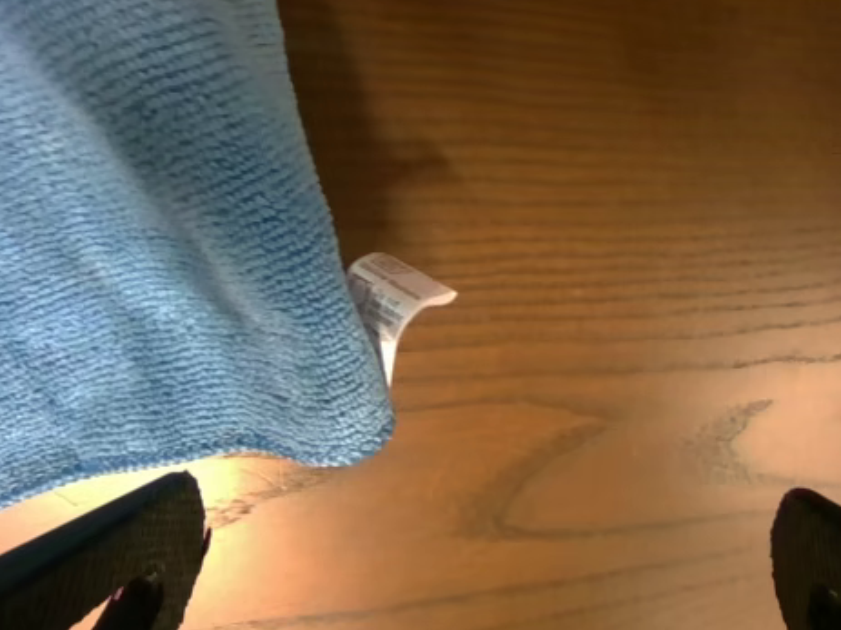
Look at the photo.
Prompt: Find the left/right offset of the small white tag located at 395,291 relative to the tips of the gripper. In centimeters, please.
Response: left: 2.1

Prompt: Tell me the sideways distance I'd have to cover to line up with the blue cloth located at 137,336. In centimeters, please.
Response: left: 8.4

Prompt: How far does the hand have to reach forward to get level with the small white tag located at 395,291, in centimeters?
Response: 5.6

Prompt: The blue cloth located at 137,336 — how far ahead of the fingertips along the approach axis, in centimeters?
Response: 5.3

